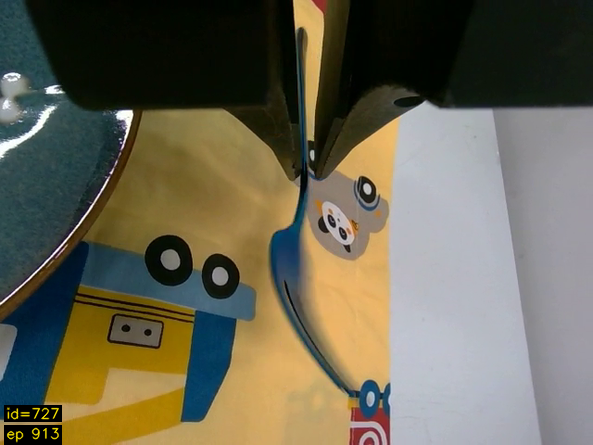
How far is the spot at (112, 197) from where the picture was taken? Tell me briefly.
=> Estimated at 13 cm.
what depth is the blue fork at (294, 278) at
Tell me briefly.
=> Somewhere near 17 cm.
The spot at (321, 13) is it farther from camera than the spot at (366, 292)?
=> nope
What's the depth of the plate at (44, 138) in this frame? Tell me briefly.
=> Around 10 cm.
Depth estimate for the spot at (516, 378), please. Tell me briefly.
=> It's about 34 cm away.
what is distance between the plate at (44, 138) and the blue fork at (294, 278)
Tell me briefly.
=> Estimated: 11 cm.
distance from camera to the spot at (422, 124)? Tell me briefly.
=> Estimated at 32 cm.
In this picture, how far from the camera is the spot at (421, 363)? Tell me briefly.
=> That's 23 cm.
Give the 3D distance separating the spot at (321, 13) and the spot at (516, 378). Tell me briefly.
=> It comes to 38 cm.
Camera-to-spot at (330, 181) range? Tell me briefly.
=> Somewhere near 21 cm.
